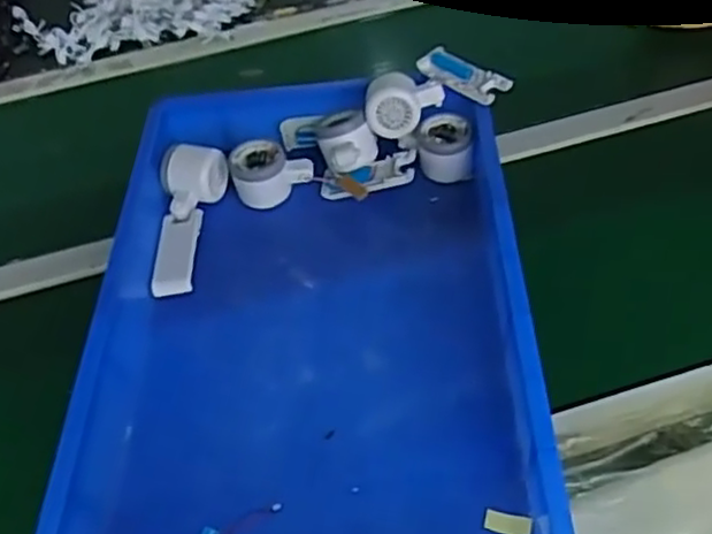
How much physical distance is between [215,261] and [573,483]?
404mm

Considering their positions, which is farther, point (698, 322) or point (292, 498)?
point (698, 322)

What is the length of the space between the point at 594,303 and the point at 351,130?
316 millimetres

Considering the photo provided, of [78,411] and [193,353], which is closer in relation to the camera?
[78,411]

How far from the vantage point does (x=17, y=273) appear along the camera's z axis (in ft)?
2.629

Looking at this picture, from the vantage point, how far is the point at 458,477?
58.8 centimetres

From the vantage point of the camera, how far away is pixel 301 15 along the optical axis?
1.061 meters

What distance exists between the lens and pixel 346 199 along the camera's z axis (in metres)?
0.788

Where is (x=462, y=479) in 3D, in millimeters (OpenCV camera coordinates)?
(84, 167, 586)

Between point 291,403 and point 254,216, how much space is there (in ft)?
0.757

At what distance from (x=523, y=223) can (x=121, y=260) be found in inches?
16.92

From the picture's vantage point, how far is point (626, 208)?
789 millimetres

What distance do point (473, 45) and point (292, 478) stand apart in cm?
63.5

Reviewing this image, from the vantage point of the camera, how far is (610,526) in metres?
0.547

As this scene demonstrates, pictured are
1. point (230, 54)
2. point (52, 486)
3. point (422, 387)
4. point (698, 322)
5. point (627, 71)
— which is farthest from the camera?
point (230, 54)

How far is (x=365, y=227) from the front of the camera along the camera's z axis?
30.17 inches

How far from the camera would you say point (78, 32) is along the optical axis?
3.480 ft

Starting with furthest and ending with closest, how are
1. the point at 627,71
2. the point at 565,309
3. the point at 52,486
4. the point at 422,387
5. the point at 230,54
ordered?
1. the point at 230,54
2. the point at 627,71
3. the point at 565,309
4. the point at 422,387
5. the point at 52,486

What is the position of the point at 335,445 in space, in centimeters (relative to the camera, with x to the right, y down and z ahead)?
(-1.7, 14.8, 62.2)

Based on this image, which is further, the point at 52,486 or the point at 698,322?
the point at 698,322

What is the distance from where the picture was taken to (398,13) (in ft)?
3.375

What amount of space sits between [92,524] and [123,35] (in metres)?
0.697

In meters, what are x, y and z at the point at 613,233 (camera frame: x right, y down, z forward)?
(0.277, -0.036, 0.792)
